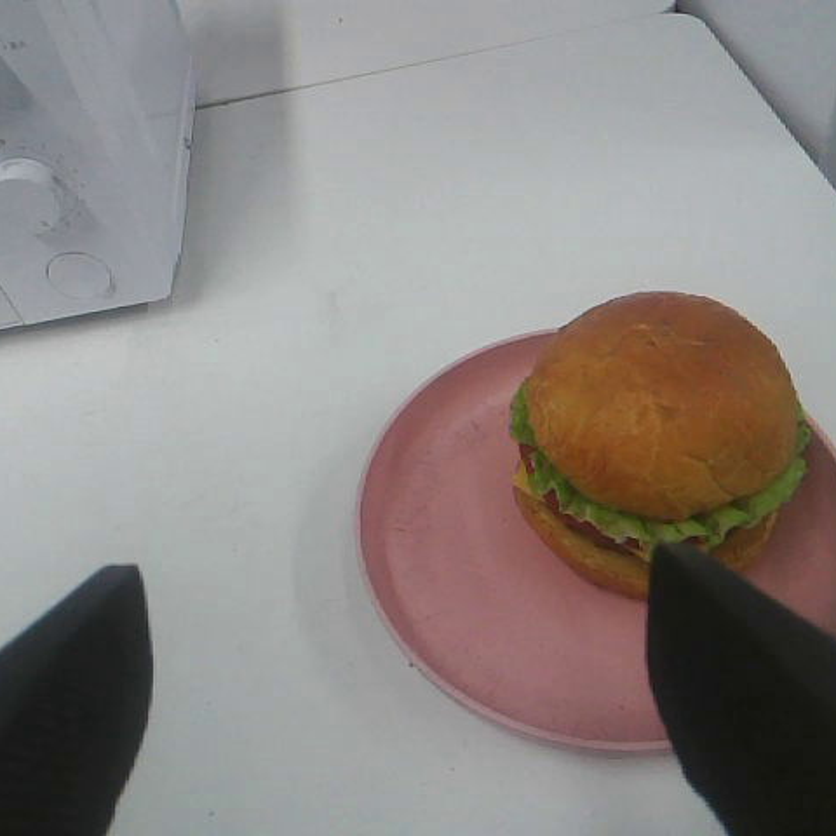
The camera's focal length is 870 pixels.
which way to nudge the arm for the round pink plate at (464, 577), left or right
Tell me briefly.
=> That's right.
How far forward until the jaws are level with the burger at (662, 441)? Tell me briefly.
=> Around 185 millimeters forward.
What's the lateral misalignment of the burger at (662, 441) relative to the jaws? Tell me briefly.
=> 104 millimeters to the right or so.
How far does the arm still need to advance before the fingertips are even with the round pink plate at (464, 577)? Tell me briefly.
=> I'd say 229 millimeters.
